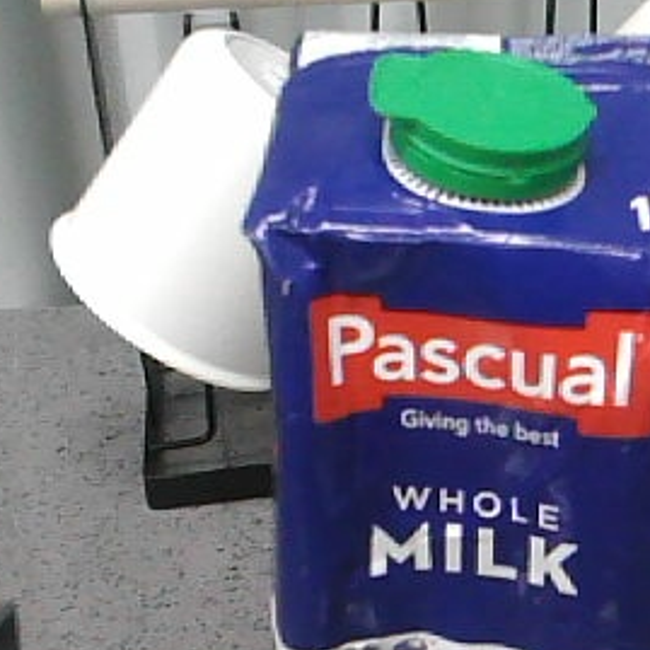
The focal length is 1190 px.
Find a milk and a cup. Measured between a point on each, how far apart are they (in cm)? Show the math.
Milk: at (489, 363), depth ≈ 18.1 cm
Cup: at (151, 250), depth ≈ 36.1 cm
Difference across the image ≈ 10.2 cm
Depth difference = 36.1 - 18.1 = 18.0 cm
Total distance = √(difference across the image² + depth difference²) = √(10.2² + 18.0²) = 20.7 cm
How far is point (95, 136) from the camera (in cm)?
57.3
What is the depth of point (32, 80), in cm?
54.4
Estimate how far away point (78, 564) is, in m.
0.412
